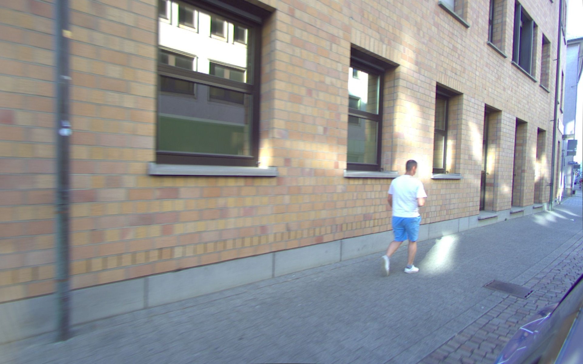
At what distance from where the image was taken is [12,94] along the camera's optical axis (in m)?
2.40

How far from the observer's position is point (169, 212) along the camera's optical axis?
3.21 m

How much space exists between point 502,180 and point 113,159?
436 inches

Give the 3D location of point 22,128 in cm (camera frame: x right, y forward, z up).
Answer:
(-215, 245, 39)

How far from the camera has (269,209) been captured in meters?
4.03

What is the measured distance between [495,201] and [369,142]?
624cm

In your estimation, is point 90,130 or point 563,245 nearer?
point 90,130

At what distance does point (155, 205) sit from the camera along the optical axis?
3122 mm

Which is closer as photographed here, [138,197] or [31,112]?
[31,112]

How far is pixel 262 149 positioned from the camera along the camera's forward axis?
426 cm

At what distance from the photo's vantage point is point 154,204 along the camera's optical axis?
310 cm

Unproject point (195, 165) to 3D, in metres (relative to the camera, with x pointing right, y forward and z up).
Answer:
(-1.07, 3.51, 0.15)

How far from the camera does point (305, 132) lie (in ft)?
14.4

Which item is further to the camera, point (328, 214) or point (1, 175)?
point (328, 214)

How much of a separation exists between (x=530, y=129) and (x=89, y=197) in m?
14.2

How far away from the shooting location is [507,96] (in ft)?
31.8

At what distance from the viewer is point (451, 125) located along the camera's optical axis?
26.2ft

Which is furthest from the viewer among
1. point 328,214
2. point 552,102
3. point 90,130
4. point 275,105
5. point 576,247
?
point 552,102

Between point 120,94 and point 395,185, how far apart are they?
3750 millimetres

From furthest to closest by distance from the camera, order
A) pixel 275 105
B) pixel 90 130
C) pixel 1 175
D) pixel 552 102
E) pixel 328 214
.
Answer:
pixel 552 102
pixel 328 214
pixel 275 105
pixel 90 130
pixel 1 175

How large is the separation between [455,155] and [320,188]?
202 inches

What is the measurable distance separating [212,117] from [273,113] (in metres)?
0.81

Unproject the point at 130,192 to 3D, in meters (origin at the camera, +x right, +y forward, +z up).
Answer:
(-1.54, 2.95, -0.13)
